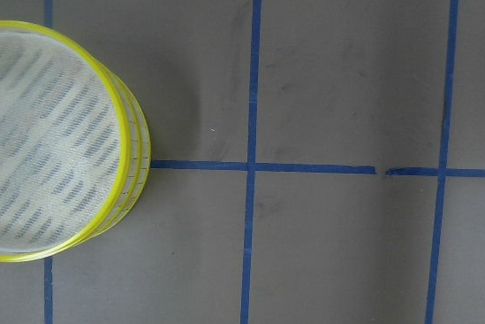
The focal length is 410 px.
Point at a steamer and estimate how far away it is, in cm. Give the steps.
Position in the image: (134, 158)
Edges: (49, 28), (49, 256)
Size in pixels = 256 - 28 = 228 px
Real size ≈ 20.1 cm
Distance from the camera = focal length * real size / size in pixels = 410 * 20.1 / 228 = 36.1 cm
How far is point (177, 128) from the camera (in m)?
0.487
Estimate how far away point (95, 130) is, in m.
0.399
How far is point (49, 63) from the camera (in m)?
0.388
